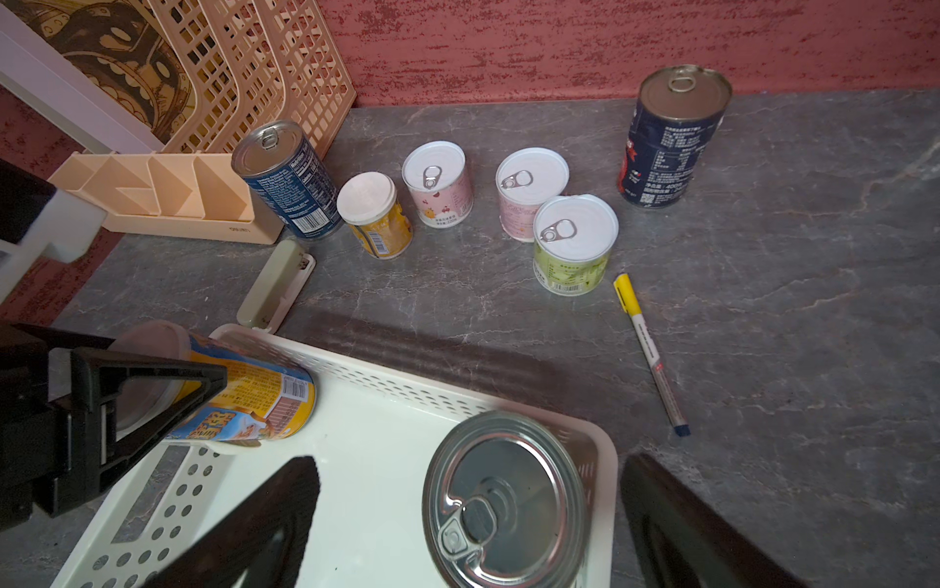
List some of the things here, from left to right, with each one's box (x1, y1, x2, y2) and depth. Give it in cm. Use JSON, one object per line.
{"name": "beige plastic organizer", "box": [49, 153, 284, 244], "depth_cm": 43.9}
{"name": "white plastic basket", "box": [53, 325, 617, 588], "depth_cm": 31.0}
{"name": "beige plastic organizer", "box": [150, 0, 356, 157], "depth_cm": 48.1}
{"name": "dark blue can", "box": [232, 120, 343, 240], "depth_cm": 36.0}
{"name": "pink can", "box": [402, 141, 473, 228], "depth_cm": 37.7}
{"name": "silver metal can", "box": [422, 411, 589, 588], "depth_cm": 17.4}
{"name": "pink can", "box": [496, 147, 569, 242], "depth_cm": 34.8}
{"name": "green can", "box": [533, 195, 619, 296], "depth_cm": 30.3}
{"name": "yellow marker pen", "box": [614, 273, 690, 437], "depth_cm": 31.9}
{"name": "dark blue can", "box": [618, 65, 732, 208], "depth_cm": 29.0}

